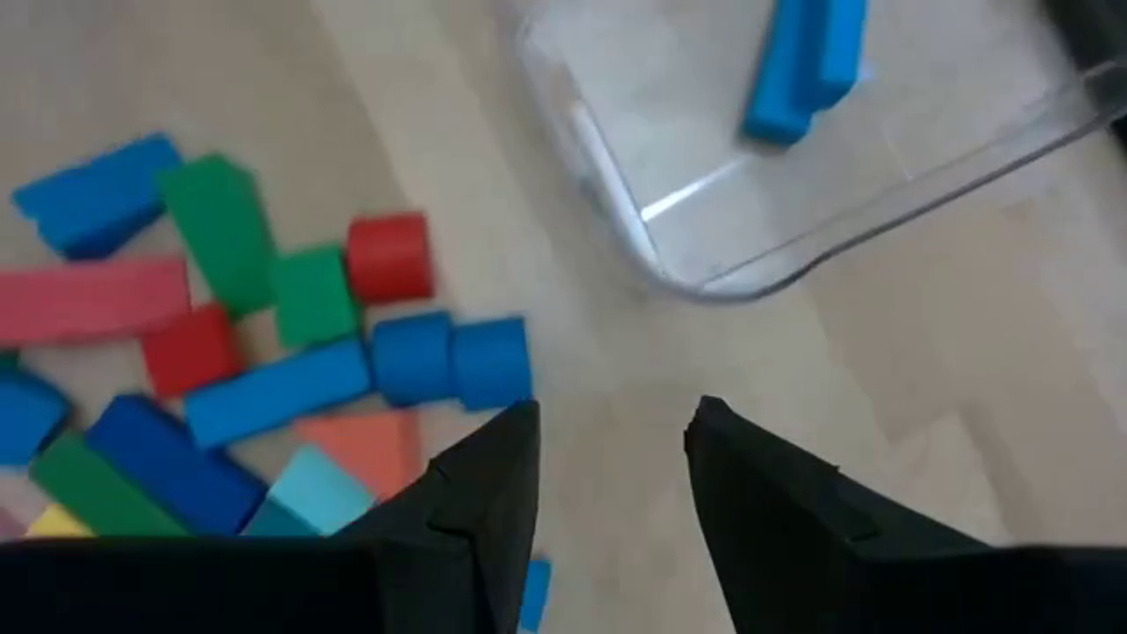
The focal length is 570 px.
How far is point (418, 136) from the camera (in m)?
0.255
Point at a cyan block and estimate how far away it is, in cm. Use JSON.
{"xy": [314, 490], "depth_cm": 22.6}
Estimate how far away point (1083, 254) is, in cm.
25.6
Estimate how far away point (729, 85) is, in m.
0.258
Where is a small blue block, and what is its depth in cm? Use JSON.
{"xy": [412, 337], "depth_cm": 22.7}
